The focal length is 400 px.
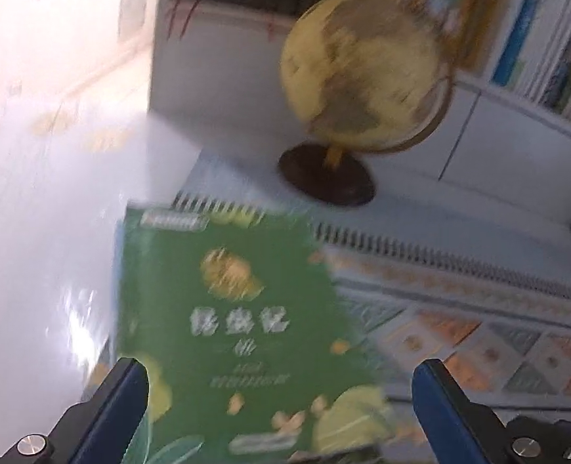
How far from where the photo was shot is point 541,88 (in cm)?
56.9

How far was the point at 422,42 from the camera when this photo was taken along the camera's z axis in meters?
0.378

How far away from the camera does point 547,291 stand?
0.486 meters

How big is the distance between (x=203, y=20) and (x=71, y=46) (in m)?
2.051

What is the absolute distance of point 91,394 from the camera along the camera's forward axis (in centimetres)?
25.6

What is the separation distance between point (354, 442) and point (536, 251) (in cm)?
51.3

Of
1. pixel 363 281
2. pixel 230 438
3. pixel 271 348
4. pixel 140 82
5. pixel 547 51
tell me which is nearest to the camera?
pixel 230 438

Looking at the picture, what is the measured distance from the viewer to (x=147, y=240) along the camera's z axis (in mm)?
301

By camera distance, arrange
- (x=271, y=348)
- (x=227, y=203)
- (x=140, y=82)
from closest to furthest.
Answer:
(x=271, y=348), (x=227, y=203), (x=140, y=82)

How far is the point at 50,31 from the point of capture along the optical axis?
171.3 centimetres

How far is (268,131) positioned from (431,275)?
33.3cm

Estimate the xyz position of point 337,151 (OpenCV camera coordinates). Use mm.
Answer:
(69, -108, 531)

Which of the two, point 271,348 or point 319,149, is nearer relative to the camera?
point 271,348

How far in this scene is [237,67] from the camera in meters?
0.559

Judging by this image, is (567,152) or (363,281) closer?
(363,281)

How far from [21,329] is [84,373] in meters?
0.074

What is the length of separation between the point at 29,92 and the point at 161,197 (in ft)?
6.250

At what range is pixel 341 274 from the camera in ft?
1.370

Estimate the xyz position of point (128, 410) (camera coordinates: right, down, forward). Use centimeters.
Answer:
(-4.0, 4.5, 8.9)

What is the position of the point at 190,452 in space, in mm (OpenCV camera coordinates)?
(-51, 119, 191)

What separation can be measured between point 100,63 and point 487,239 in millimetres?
2755

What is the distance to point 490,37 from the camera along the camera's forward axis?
508 millimetres

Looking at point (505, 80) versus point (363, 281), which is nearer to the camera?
point (363, 281)
